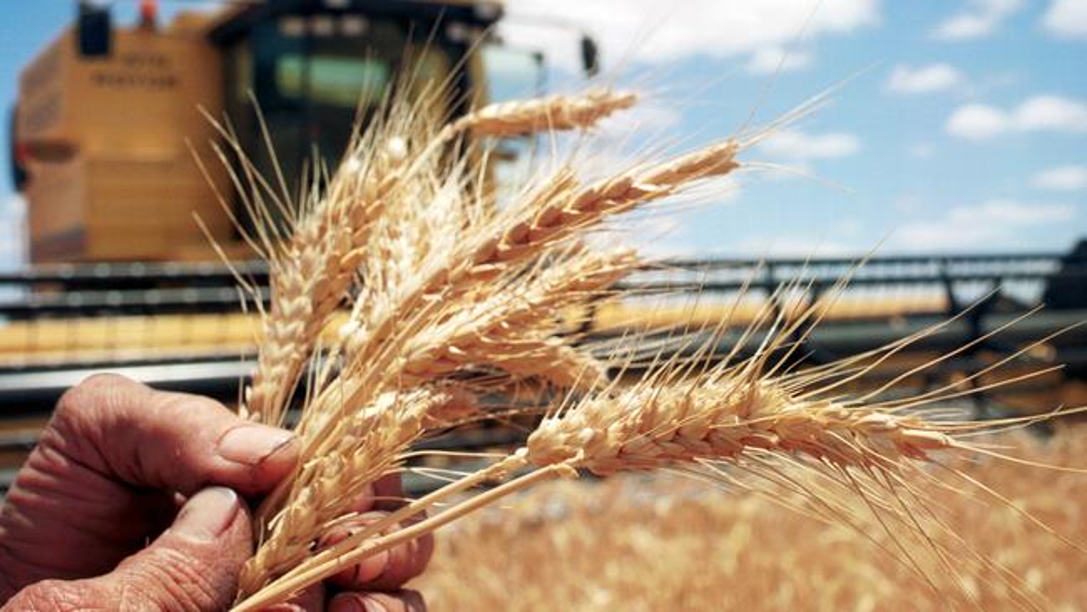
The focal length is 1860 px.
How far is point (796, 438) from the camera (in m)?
0.399
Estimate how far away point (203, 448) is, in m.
0.467
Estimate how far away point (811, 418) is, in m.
0.398
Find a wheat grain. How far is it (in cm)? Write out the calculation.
Pixel: (728, 428)
Opposite edges: (537, 428), (952, 442)
Apparent size = sqrt((952 - 537)**2 + (442 - 428)**2) = 415 px
Real size ~ 9.0 cm
Distance = focal length * real size / apparent size = 1860 * 9.0 / 415 = 40.3 cm
